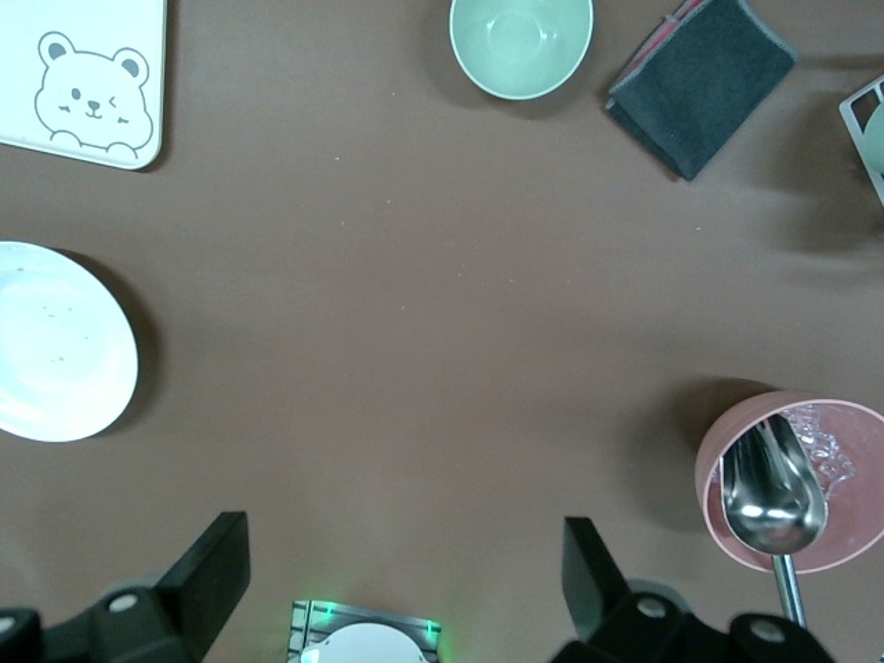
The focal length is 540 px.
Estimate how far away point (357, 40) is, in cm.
50.3
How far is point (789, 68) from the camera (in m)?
0.490
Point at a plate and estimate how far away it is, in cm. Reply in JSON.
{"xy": [69, 355], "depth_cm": 59.5}
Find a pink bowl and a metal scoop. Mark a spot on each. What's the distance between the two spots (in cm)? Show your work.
Pink bowl: pixel (854, 528), depth: about 56.7 cm
Metal scoop: pixel (775, 504), depth: about 55.1 cm
Difference across the image: about 9.9 cm
Depth difference = 56.7 - 55.1 = 1.6 cm
Straight-line distance = sqrt(difference across the image^2 + depth difference^2) = sqrt(9.9^2 + 1.6^2) = 10.0 cm
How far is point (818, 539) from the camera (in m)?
0.575
